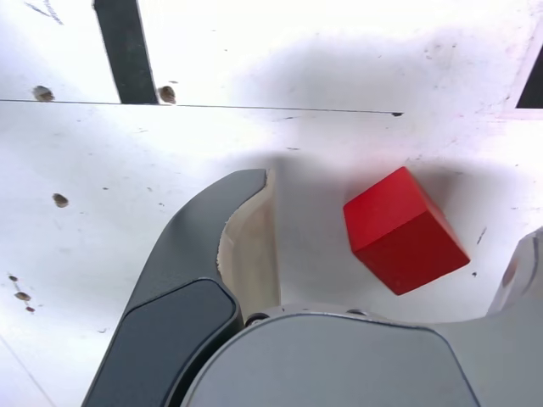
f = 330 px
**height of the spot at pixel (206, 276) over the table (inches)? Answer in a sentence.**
Measured up from the table, the spot at pixel (206, 276) is at 4.3 inches.

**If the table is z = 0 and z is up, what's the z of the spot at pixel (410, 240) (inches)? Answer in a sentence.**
Measured up from the table, the spot at pixel (410, 240) is at 1.7 inches.

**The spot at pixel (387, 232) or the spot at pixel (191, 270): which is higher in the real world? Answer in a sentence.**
The one that's higher is the spot at pixel (191, 270).

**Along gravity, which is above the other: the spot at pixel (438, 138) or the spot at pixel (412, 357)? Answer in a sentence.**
Of the spot at pixel (438, 138) and the spot at pixel (412, 357), the spot at pixel (412, 357) is higher.

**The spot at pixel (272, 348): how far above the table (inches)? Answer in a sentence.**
The spot at pixel (272, 348) is 5.0 inches above the table.

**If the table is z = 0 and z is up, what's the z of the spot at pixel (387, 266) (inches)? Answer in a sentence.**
The spot at pixel (387, 266) is 1.7 inches above the table.

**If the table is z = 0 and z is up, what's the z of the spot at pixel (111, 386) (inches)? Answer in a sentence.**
Relative to the table, the height of the spot at pixel (111, 386) is 5.2 inches.

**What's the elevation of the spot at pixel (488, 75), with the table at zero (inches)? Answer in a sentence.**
Measured up from the table, the spot at pixel (488, 75) is at 0.0 inches.

